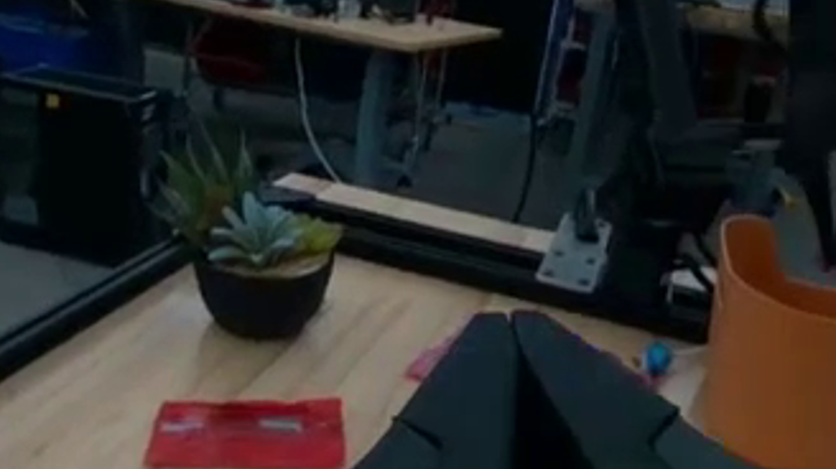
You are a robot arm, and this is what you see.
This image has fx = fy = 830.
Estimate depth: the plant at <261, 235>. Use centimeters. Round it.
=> 55 cm
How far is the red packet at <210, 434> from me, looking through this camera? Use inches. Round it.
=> 19 in
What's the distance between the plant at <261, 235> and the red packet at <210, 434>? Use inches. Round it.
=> 5 in
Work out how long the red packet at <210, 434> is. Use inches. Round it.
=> 4 in
